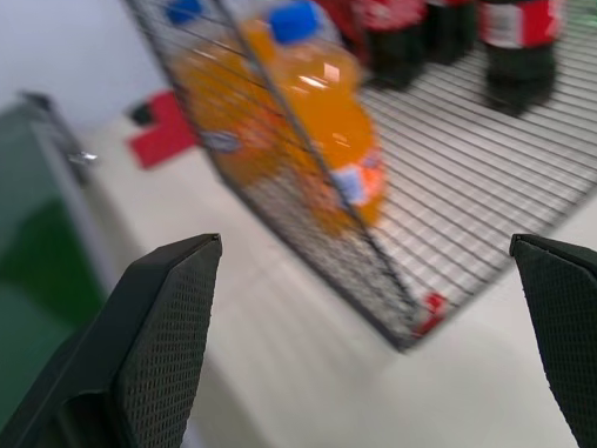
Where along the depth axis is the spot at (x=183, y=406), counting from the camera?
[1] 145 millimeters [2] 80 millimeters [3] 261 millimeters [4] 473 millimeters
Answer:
[2]
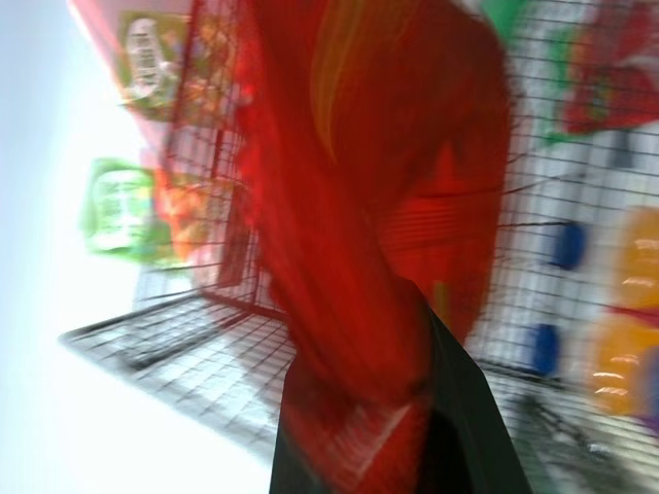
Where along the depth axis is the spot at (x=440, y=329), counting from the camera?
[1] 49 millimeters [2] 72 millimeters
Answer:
[2]
